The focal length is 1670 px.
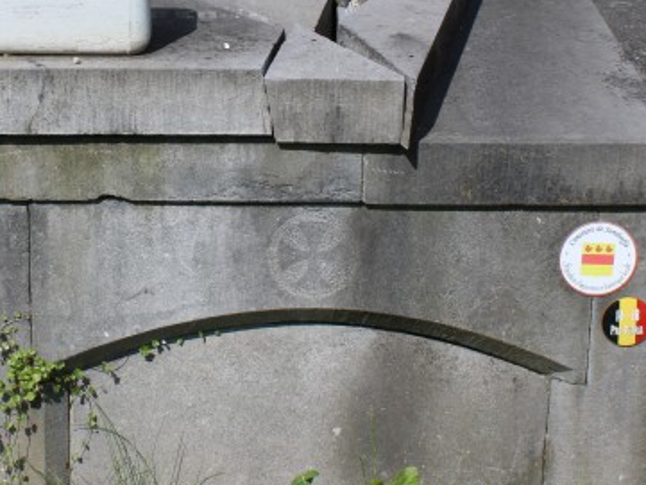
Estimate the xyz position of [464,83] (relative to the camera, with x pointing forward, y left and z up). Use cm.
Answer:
(366, -31, 35)

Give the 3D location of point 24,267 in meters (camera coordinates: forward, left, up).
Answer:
(3.40, 0.61, -0.05)

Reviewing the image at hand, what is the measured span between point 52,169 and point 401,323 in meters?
0.79

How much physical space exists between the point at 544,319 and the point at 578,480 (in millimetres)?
381

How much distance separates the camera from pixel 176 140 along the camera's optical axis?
330cm

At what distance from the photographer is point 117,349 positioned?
352cm

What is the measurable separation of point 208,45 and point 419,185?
51 cm

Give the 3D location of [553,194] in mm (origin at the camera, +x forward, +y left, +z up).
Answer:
(3380, -455, 98)

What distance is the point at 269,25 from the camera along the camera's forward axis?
11.6ft

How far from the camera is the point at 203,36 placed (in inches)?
135

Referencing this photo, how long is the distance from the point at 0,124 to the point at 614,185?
1216mm

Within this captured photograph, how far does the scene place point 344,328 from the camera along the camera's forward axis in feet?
11.6

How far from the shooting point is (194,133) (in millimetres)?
3277

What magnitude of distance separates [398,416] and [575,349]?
393mm

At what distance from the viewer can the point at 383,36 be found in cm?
356

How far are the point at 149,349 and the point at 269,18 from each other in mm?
757

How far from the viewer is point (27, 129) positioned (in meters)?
3.22

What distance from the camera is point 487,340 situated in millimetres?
3527
